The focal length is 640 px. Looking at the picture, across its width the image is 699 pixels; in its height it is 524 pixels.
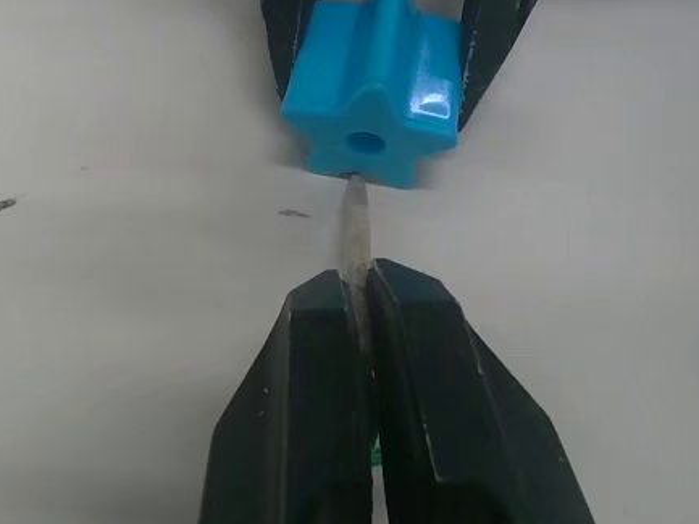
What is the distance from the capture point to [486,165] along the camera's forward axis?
0.136 metres

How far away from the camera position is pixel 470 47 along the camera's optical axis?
114 millimetres

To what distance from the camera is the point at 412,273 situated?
97 millimetres

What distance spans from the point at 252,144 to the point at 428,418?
0.086 m

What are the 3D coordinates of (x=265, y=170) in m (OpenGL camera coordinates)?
(-0.018, 0.019, -0.132)

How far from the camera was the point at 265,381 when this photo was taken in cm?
7.1

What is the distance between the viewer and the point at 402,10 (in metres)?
0.118

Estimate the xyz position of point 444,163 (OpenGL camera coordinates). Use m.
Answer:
(0.020, 0.021, -0.136)

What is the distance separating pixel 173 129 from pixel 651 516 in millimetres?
117

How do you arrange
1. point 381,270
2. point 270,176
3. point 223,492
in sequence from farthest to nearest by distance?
point 270,176 → point 381,270 → point 223,492

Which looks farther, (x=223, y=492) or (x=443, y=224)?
(x=443, y=224)

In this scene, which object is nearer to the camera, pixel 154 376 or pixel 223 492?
pixel 223 492

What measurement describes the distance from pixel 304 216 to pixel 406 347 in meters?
0.062

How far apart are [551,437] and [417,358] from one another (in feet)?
0.051

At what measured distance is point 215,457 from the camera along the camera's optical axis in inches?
2.52

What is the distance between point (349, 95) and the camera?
11.3cm

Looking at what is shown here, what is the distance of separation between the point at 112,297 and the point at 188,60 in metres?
0.058

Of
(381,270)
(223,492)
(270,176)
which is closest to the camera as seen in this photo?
(223,492)

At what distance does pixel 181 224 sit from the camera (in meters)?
0.126

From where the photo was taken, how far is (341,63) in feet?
0.390

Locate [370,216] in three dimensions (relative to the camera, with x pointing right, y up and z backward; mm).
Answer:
(4, 9, -129)

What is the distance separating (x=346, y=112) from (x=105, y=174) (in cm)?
5.4
